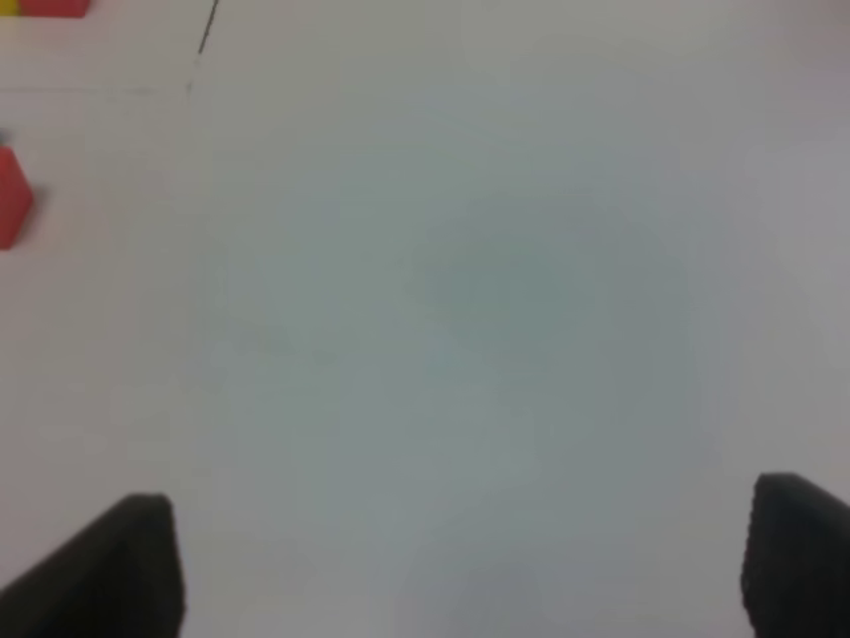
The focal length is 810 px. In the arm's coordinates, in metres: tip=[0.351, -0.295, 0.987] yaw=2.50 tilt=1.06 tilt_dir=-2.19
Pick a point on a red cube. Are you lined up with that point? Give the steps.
Red cube: pixel (11, 198)
Going straight down, the gripper lands: below the image
Offset right in the image: about -0.221 m
Offset up in the image: about 0.273 m
Image right, in the arm's axes = (cos(yaw), sin(yaw)) = (cos(2.50), sin(2.50)) = (-0.801, 0.598)
Image up, in the arm's axes = (-sin(yaw), cos(yaw)) = (-0.598, -0.801)
Move = offset right * image right + offset up * image up = -0.221 * (-0.801, 0.598) + 0.273 * (-0.598, -0.801) = (0.014, -0.351) m
Goal = tip + move = (0.351, -0.295) + (0.014, -0.351) = (0.365, -0.646) m
Length of the move = sqrt(0.014^2 + (-0.351)^2) = 0.351 m
Lined up (within 0.02 m)? 0.351 >= 0.02, so no
